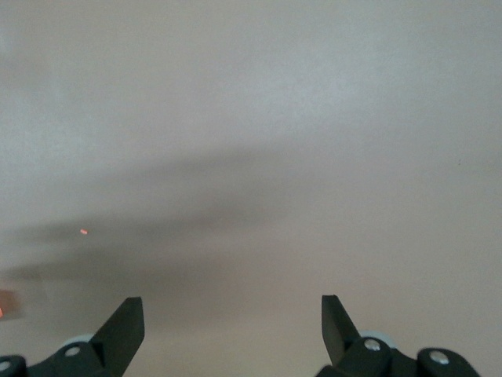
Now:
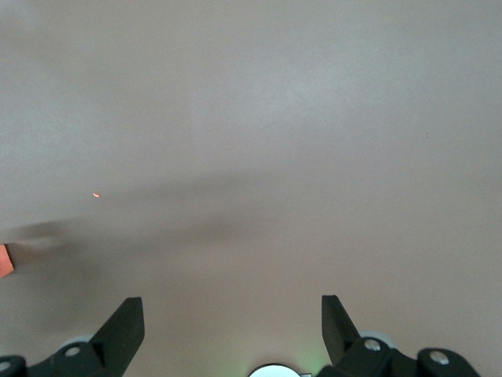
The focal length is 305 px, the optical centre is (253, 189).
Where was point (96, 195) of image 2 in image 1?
[84, 232]
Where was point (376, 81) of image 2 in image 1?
[398, 101]
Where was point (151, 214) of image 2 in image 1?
[144, 251]
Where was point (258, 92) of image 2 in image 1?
[260, 116]
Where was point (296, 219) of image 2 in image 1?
[306, 257]
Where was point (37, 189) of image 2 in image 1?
[20, 225]
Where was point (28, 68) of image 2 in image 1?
[3, 94]
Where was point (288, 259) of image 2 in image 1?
[296, 300]
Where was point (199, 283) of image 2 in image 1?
[199, 325]
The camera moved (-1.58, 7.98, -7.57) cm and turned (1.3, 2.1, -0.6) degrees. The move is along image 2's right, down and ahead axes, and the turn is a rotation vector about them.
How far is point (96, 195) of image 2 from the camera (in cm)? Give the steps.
Same point in image 1: (84, 232)
Lens distortion: small
Corrected for the turn = (84, 232) rotated by (-1.3, -2.1, 0.6) degrees = (68, 238)
Disparity in y = 238 - 195 = 43 px
Pixels from centre = 238 - 189 = 49 px
Depth = (focal length * move down - pixels from centre * move ahead) / disparity = (305 * 7.98 - 49 * (-7.57)) / 43 = (2433.9 - (-370.93)) / 43 = 2804.83 / 43 = 65.2 cm
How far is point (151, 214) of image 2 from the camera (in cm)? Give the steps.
Same point in image 1: (144, 251)
Lens distortion: small
Corrected for the turn = (144, 251) rotated by (-1.3, -2.1, 0.6) degrees = (130, 258)
Disparity in y = 258 - 214 = 44 px
Pixels from centre = 258 - 189 = 69 px
Depth = (focal length * move down - pixels from centre * move ahead) / disparity = (305 * 7.98 - 69 * (-7.57)) / 44 = (2433.9 - (-522.33)) / 44 = 2956.23 / 44 = 67.2 cm
